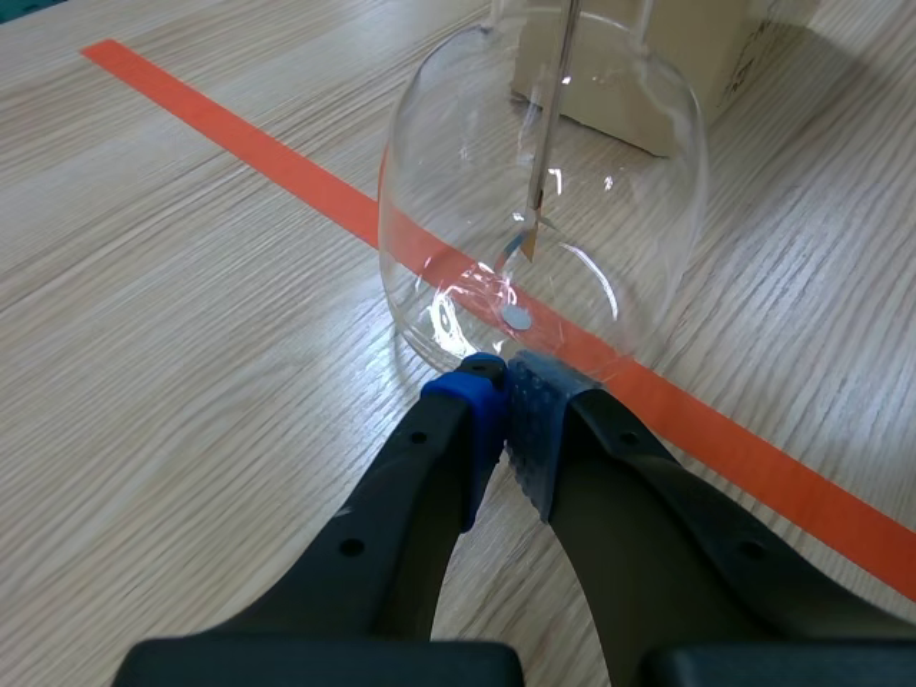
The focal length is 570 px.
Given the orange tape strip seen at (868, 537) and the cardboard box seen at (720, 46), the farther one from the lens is the cardboard box.
